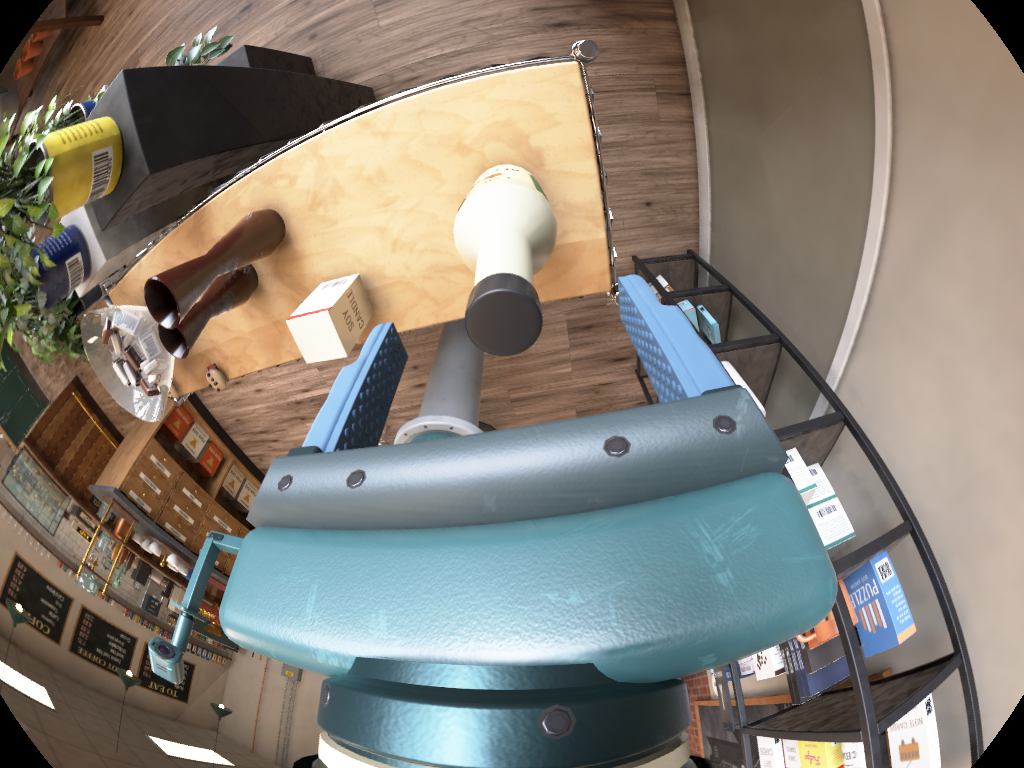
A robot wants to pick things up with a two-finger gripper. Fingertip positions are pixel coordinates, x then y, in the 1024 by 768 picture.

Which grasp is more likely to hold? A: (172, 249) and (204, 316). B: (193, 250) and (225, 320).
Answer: A

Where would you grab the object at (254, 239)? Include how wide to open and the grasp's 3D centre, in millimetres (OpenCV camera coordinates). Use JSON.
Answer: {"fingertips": [[165, 254], [200, 318]], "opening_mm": 75, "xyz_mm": [-307, -90, 228]}

